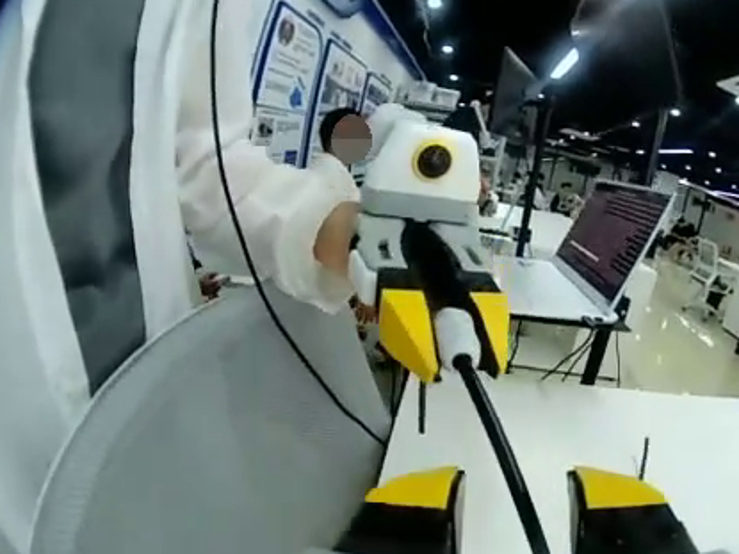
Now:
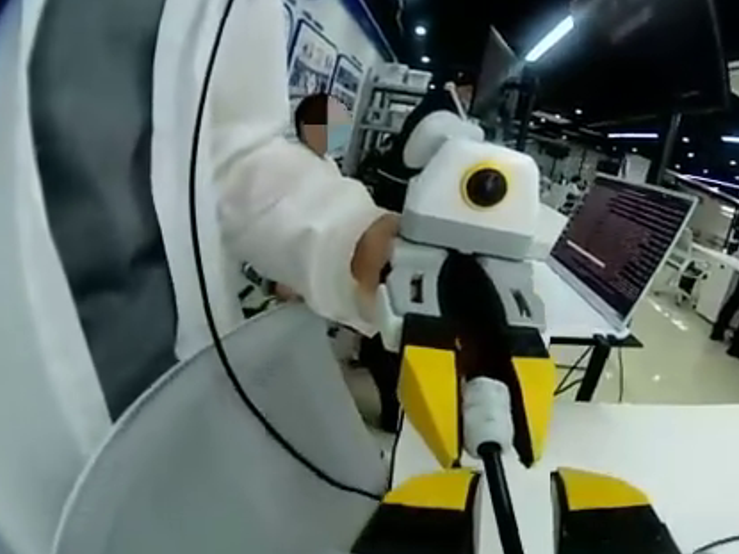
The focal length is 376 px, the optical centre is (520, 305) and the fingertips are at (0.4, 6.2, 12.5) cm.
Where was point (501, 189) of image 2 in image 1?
[446, 163]
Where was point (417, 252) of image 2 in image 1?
[380, 222]
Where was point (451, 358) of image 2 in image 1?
[421, 296]
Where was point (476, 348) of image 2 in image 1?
[438, 291]
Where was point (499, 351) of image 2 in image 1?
[458, 291]
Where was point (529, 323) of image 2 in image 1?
[481, 269]
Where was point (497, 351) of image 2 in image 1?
[457, 292]
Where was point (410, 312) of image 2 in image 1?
[382, 267]
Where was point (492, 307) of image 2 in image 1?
[448, 259]
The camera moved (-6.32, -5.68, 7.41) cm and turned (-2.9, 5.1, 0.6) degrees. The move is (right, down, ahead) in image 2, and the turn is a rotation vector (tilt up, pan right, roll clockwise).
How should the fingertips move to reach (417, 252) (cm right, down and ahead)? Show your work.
In image 1: (380, 222)
Lens distortion: too large to triangulate
Estimated depth ≈ 20.4 cm
Right of the camera ≈ -5.8 cm
Down from the camera ≈ -3.0 cm
From the fingertips = (right, down, depth) - fingertips = (-5.8, -3.0, 20.4) - (0.4, 6.2, 12.5) = (-6.2, -9.2, 7.9) cm
Between the fingers? no
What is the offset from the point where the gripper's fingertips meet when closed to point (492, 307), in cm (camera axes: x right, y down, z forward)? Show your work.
In image 1: (448, 259)
Lens distortion: small
Without the rotation = (448, 259) rotated by (2.9, -5.1, -0.6) degrees = (411, 239)
Disparity in x = 411 - 492 = -81 px
Pixels from centre = 411 - 520 = -109 px
Depth = (focal length * move right - pixels from centre * move ahead) / disparity = (376 * (-6.32) - (-109) * 7.41) / (-81) = (-2376.32 - (-807.69)) / (-81) = -1568.63 / (-81) = 19.4 cm
Right of the camera = (x - centre x) * depth / focal length = (492 - 520) * 19.4 / 376 = -1.4 cm
Down from the camera = (y - centre y) * depth / focal length = (307 - 305) * 19.4 / 376 = 0.1 cm
From the fingertips = (right, down, depth) - fingertips = (-1.4, 0.1, 19.4) - (0.4, 6.2, 12.5) = (-1.8, -6.1, 6.9) cm
Between the fingers? no
